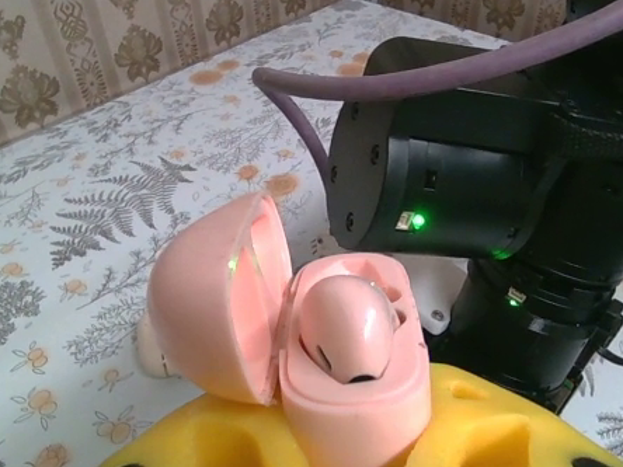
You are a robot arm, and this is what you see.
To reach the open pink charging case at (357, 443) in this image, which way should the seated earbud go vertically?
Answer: Down
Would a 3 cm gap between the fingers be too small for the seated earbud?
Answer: Nope
